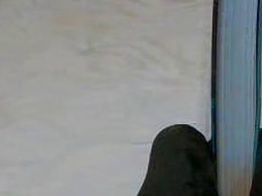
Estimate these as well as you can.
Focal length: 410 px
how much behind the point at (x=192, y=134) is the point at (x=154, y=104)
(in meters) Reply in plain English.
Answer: Just about 0.446 metres.
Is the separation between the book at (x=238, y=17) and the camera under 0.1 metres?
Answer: Yes
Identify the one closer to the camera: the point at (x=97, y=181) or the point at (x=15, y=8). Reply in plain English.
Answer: The point at (x=97, y=181), by the look of it.
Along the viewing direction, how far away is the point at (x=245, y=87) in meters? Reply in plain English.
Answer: Around 0.068 metres.
